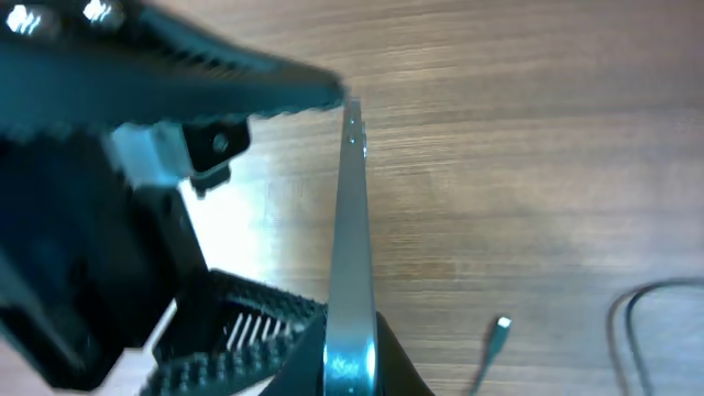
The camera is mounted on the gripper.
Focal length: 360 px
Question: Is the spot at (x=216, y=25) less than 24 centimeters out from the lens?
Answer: nope

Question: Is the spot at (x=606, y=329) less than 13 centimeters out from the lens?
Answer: nope

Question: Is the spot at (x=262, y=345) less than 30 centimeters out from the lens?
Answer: yep

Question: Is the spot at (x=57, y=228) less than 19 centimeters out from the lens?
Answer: yep

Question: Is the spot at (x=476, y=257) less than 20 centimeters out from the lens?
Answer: nope

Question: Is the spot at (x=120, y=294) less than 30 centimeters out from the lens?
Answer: yep

